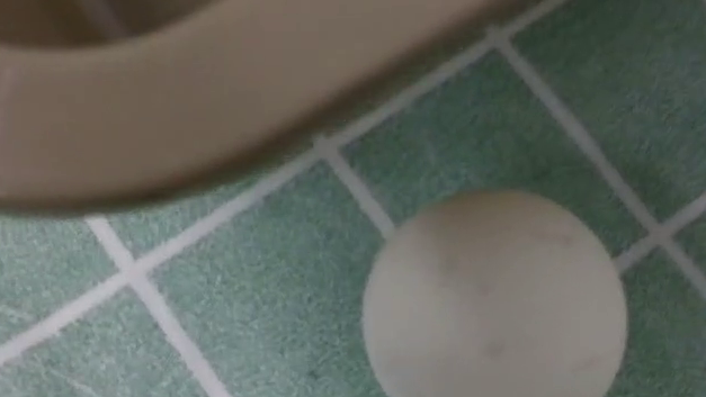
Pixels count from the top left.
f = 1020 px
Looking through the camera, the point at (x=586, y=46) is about 0.201 m away.
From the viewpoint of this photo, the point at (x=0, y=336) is 0.180 m away.
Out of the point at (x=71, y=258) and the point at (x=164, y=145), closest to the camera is the point at (x=164, y=145).
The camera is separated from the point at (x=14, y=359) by 0.179 m.
